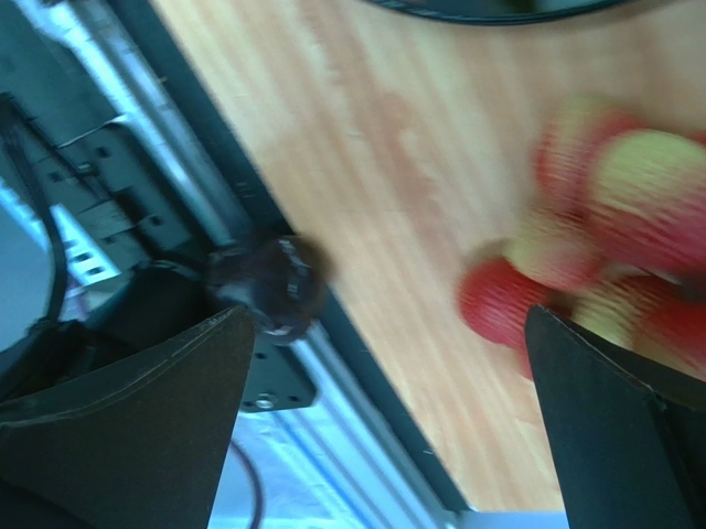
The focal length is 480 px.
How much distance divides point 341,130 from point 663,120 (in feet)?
0.41

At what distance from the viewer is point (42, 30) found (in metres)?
0.22

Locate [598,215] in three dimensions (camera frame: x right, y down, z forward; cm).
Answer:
(7.1, -1.4, 13.1)

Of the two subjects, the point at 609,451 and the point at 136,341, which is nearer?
the point at 609,451

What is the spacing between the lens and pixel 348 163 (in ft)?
0.70

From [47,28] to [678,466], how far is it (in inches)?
10.62

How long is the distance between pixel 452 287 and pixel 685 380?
0.15m

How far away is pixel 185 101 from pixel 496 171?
150 millimetres

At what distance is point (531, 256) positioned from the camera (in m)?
0.18

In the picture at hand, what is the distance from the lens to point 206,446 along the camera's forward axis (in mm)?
118

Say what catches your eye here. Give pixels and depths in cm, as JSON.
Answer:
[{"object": "red berries", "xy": [664, 211], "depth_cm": 11.9}]

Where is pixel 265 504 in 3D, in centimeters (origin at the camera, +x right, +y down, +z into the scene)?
(-7.9, 21.8, 43.9)

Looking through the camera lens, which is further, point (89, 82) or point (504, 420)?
point (504, 420)

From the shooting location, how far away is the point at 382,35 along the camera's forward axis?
0.18 metres

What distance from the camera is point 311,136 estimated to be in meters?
0.21

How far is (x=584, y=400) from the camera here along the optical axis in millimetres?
100

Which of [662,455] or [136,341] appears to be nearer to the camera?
[662,455]

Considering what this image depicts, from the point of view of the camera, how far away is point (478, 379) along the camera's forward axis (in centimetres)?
26.9
